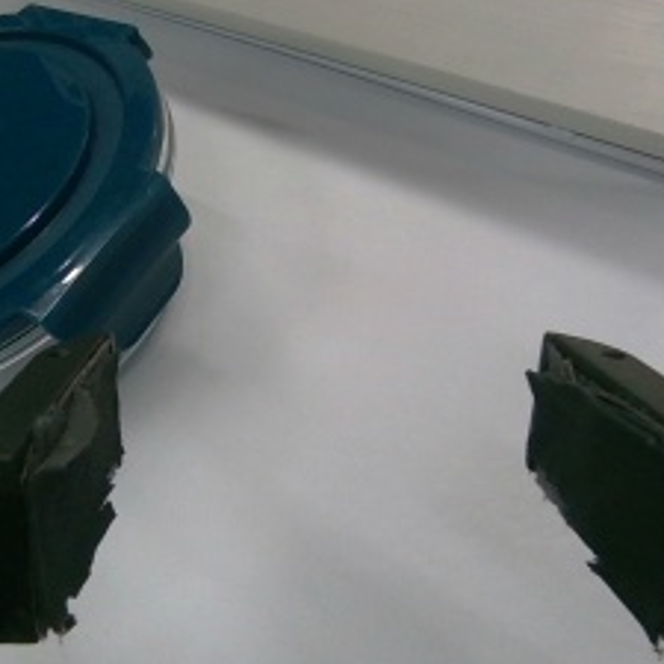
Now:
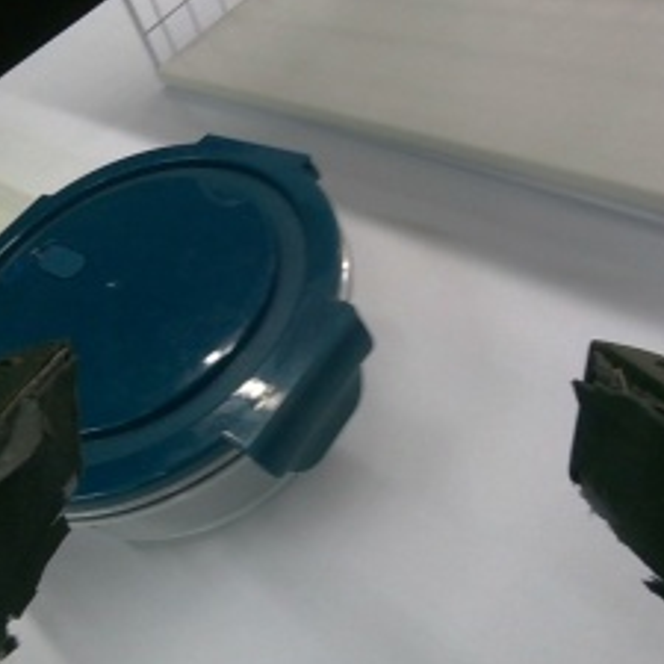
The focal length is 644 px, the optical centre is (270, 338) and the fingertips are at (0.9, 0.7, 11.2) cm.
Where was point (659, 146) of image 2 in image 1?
[494, 41]
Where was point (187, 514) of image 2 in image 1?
out of view
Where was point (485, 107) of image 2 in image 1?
out of view
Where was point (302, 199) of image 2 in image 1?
[124, 71]
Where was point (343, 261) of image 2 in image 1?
[162, 133]
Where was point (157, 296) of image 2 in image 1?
out of view
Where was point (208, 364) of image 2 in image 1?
[10, 239]
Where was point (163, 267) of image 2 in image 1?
out of view
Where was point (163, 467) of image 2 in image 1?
out of view
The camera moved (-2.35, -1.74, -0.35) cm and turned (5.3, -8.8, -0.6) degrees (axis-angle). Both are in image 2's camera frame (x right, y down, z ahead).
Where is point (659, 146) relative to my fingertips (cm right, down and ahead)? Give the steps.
Match in image 1: (494, 41)
Lens distortion: small
Without the rotation = (494, 41) rotated by (-5.3, 8.8, 0.6) degrees = (604, 96)
Parallax in x = 604 - 659 = -55 px
Pixels from centre = 604 - 270 = 334 px
Depth = (focal length * move right - pixels from centre * move ahead) / parallax = (644 * (-2.35) - 334 * (-0.35)) / (-55) = (-1513.4 - (-116.9)) / (-55) = -1396.5 / (-55) = 25.4 cm
Right of the camera: about 15.6 cm
Down from the camera: about -7.6 cm
From the fingertips = (right, down, depth) - fingertips = (15.6, -7.6, 25.4) - (0.9, 0.7, 11.2) = (14.7, -8.3, 14.2) cm
Is that point where the fingertips would close? no
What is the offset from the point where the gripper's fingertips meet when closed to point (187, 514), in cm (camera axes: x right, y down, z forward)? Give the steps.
Match in image 1: out of view, so can't triangulate
Depth by eye: about 18.5 cm
Right of the camera = (x - centre x) * depth / focal length = (187 - 270) * 18.5 / 644 = -2.4 cm
Down from the camera = (y - centre y) * depth / focal length = (514 - 338) * 18.5 / 644 = 5.1 cm
From the fingertips = (right, down, depth) - fingertips = (-2.4, 5.1, 18.5) - (0.9, 0.7, 11.2) = (-3.3, 4.4, 7.3) cm
Is that point where the fingertips would close? no
